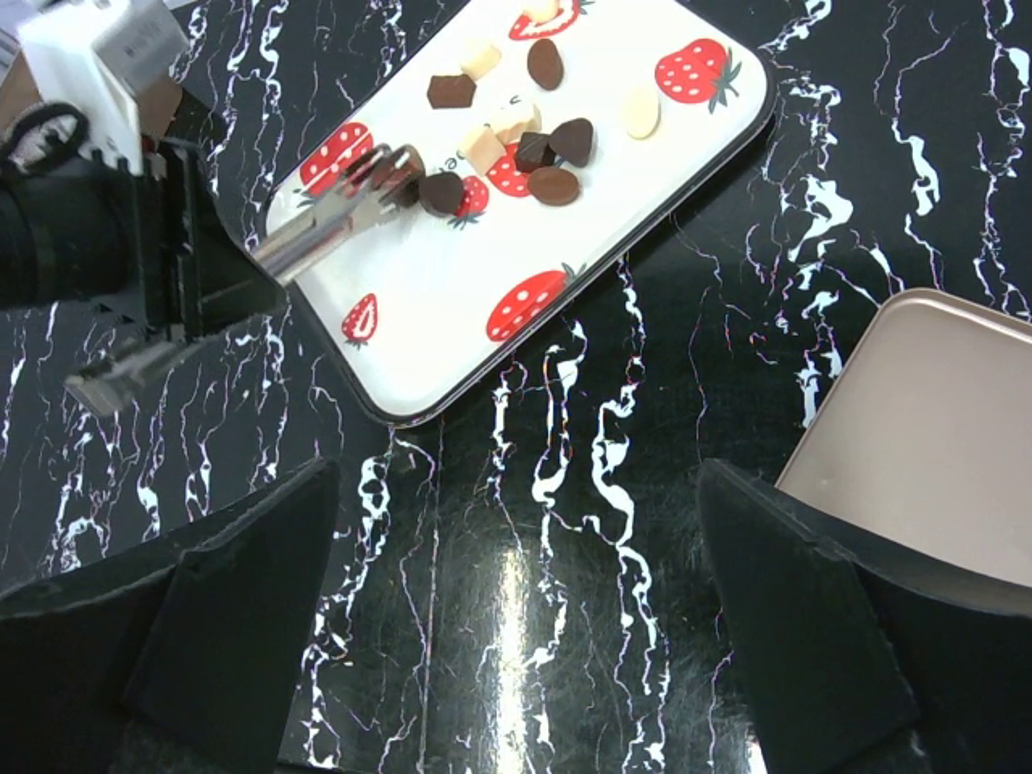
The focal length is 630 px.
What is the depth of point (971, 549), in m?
0.313
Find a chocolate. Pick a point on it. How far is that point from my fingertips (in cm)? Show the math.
Where the fingertips would meet: pixel (515, 476), depth ≈ 14.9 cm
Chocolate: pixel (449, 89), depth ≈ 49.3 cm
Forward = object depth − fingertip depth = 49.3 − 14.9 = 34.4 cm
Right of the fingertips ≈ -5.6 cm
Down from the fingertips ≈ -25.8 cm
Distance = √(forward² + right² + down²) = √(34.4² + (-5.6)² + (-25.8)²) = 43.4 cm
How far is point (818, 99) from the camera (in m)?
0.400
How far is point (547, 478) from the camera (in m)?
0.401
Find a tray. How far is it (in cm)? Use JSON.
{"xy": [424, 299], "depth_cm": 46.3}
